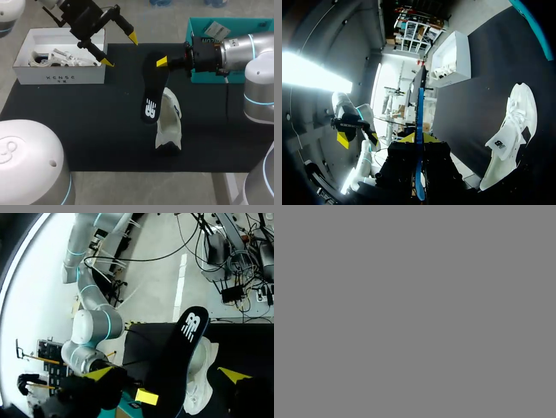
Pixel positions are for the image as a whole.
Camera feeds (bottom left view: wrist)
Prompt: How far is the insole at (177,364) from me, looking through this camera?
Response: Looks like 9.1 inches.

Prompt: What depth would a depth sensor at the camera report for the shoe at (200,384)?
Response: Roughly 14.0 inches from the viewpoint.

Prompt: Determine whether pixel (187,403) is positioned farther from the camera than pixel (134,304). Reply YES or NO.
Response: NO.

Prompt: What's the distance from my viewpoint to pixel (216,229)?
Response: 55.9 inches or so.

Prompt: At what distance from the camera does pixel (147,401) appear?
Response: Roughly 8.8 inches from the viewpoint.

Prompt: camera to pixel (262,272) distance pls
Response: 28.2 inches, roughly.

